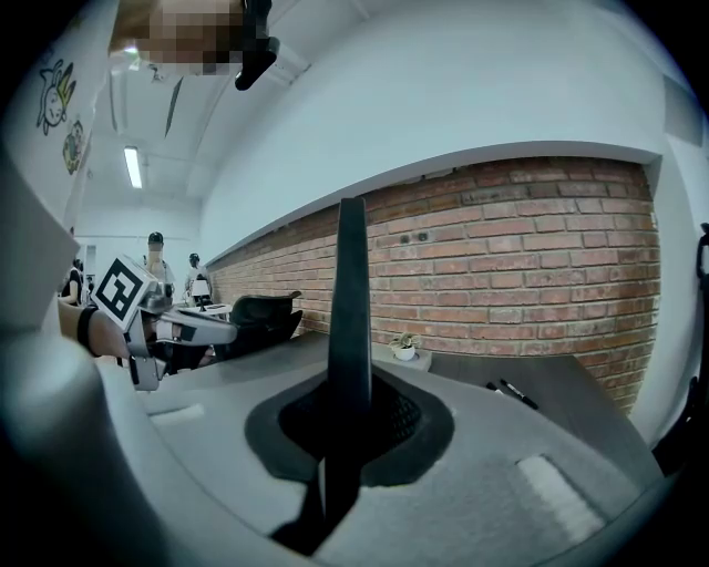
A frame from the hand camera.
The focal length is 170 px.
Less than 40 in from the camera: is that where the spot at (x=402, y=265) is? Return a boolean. True
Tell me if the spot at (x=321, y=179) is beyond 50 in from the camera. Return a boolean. False
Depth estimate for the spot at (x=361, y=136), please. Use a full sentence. Measured from the camera, the spot at (x=361, y=136) is 21.9 in away.
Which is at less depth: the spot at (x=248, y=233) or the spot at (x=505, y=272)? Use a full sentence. Of the spot at (x=248, y=233) and the spot at (x=505, y=272), the one in front from the camera's view is the spot at (x=505, y=272).
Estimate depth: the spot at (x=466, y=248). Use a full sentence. From the viewpoint of this photo, the spot at (x=466, y=248) is 20.0 in away.
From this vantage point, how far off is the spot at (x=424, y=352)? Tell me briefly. The spot at (x=424, y=352) is at a depth of 19.5 in.
